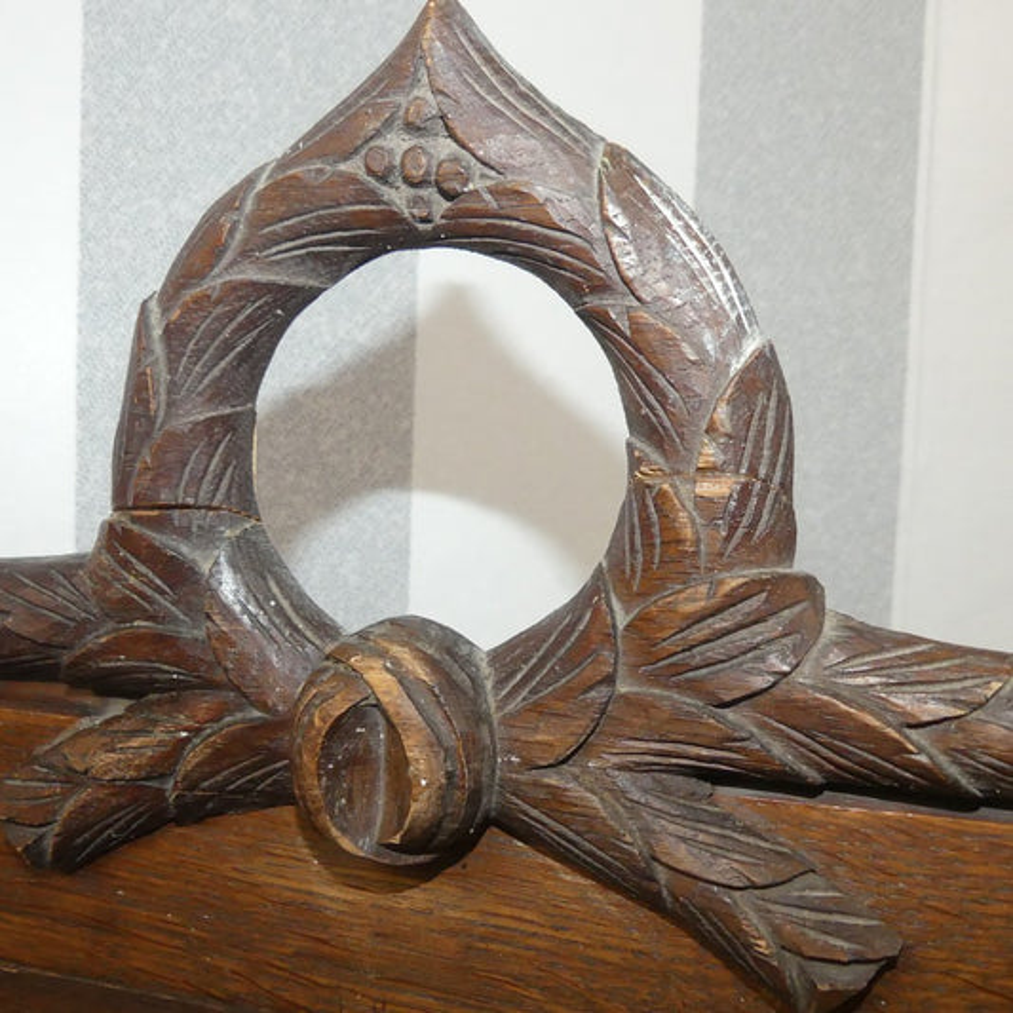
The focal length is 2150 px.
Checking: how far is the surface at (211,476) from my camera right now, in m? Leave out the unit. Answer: 0.528
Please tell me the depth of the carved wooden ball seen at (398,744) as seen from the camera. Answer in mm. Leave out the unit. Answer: 484
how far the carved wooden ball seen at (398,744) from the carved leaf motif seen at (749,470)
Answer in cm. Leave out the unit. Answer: 10.0
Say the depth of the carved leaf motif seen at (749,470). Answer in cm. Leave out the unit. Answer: 47.5
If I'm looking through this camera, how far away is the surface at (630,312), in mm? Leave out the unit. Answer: 481
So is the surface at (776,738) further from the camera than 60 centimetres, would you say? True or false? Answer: False
